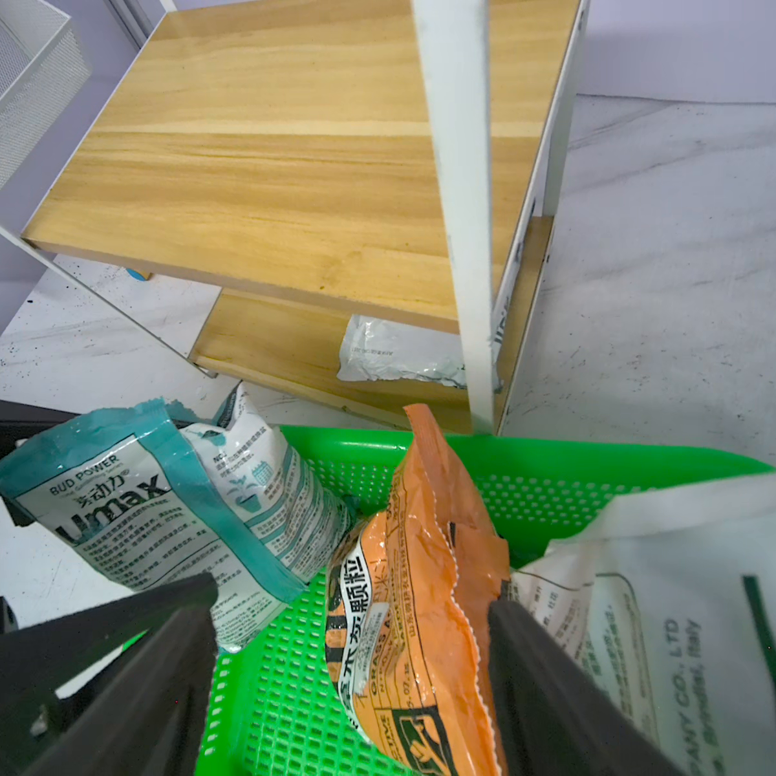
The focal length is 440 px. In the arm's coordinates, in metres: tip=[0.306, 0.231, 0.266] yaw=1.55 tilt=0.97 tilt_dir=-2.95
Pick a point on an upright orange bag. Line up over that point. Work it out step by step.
Upright orange bag: pixel (416, 604)
Where the gripper would land: (414, 625)
Offset right in the picture ≈ 0.001 m
Offset up in the picture ≈ 0.007 m
Picture right, in the arm's axes = (cos(yaw), sin(yaw)) = (cos(1.55), sin(1.55)) = (0.021, 1.000)
Picture up, in the arm's axes = (-sin(yaw), cos(yaw)) = (-1.000, 0.021)
Move = offset right * picture right + offset up * picture up = 0.001 * (0.021, 1.000) + 0.007 * (-1.000, 0.021) = (-0.007, 0.001) m
New position = tip + move = (0.306, 0.231) + (-0.007, 0.001) = (0.299, 0.232) m
Length of the move = sqrt((-0.007)^2 + 0.001^2) = 0.007 m
Lined up before moving (within 0.02 m)? 0.007 < 0.02, so yes
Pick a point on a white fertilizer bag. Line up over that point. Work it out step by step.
White fertilizer bag: pixel (396, 352)
Where the gripper would land: (414, 625)
Offset right in the picture ≈ -0.015 m
Offset up in the picture ≈ 0.168 m
Picture right, in the arm's axes = (cos(yaw), sin(yaw)) = (cos(1.55), sin(1.55)) = (0.021, 1.000)
Picture up, in the arm's axes = (-sin(yaw), cos(yaw)) = (-1.000, 0.021)
Move = offset right * picture right + offset up * picture up = -0.015 * (0.021, 1.000) + 0.168 * (-1.000, 0.021) = (-0.168, -0.011) m
New position = tip + move = (0.306, 0.231) + (-0.168, -0.011) = (0.138, 0.220) m
Length of the move = sqrt((-0.168)^2 + (-0.011)^2) = 0.168 m
Lined up before moving (within 0.02 m)? 0.168 >= 0.02, so no
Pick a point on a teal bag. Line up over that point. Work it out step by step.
Teal bag: pixel (167, 511)
Where the gripper would land: (414, 625)
Offset right in the picture ≈ -0.120 m
Offset up in the picture ≈ 0.046 m
Picture right, in the arm's axes = (cos(yaw), sin(yaw)) = (cos(1.55), sin(1.55)) = (0.021, 1.000)
Picture up, in the arm's axes = (-sin(yaw), cos(yaw)) = (-1.000, 0.021)
Move = offset right * picture right + offset up * picture up = -0.120 * (0.021, 1.000) + 0.046 * (-1.000, 0.021) = (-0.049, -0.119) m
New position = tip + move = (0.306, 0.231) + (-0.049, -0.119) = (0.257, 0.112) m
Length of the move = sqrt((-0.049)^2 + (-0.119)^2) = 0.129 m
Lined up before moving (within 0.02 m)? 0.129 >= 0.02, so no
